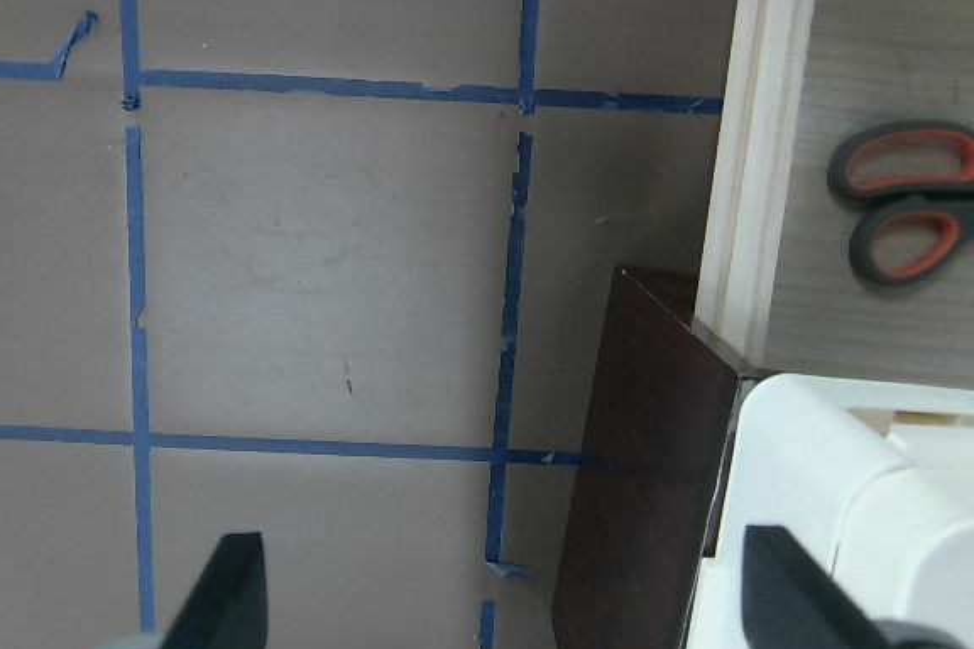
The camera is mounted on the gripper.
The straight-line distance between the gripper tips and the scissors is 315 mm.
